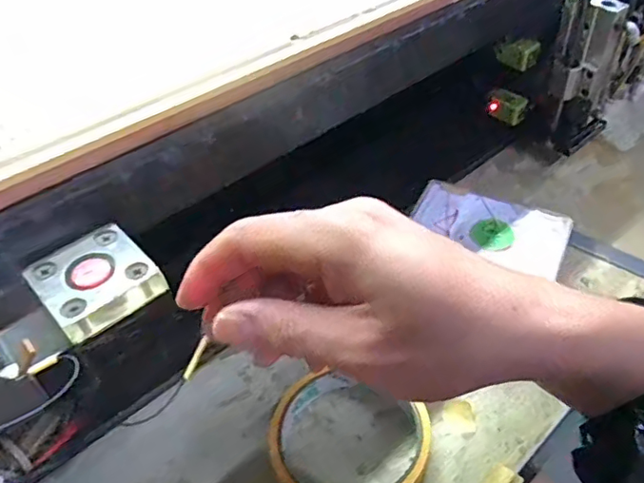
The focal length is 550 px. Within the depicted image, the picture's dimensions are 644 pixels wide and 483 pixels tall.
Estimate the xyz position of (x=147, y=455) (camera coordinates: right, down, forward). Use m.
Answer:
(-0.098, 0.124, 0.332)

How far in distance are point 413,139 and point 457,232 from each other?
152 mm

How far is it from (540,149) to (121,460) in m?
0.39

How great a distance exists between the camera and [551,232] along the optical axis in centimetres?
35.8

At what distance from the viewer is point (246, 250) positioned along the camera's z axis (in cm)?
23.0

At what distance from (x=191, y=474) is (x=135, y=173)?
172 millimetres

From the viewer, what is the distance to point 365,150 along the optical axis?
1.595 feet

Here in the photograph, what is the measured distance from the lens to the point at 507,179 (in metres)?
0.48

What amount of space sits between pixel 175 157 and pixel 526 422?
0.815ft

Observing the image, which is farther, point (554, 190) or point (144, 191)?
point (554, 190)

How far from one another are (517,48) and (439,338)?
30.5 centimetres

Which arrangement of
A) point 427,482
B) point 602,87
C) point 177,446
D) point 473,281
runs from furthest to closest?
point 602,87
point 177,446
point 427,482
point 473,281

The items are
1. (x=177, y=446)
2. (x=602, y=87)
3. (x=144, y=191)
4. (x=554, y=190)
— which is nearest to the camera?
(x=144, y=191)

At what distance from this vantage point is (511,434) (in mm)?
317

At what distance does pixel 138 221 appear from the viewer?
269 millimetres

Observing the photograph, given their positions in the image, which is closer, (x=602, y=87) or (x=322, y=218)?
(x=322, y=218)

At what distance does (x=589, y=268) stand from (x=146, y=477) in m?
0.33

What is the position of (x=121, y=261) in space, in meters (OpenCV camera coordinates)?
(-0.081, 0.008, 0.239)

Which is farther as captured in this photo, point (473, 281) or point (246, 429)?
point (246, 429)

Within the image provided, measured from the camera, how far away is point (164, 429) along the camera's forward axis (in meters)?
0.35

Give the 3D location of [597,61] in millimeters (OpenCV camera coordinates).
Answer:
(211, -138, 401)

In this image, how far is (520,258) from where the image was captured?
1.118 ft

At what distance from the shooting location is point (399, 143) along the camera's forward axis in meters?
0.49
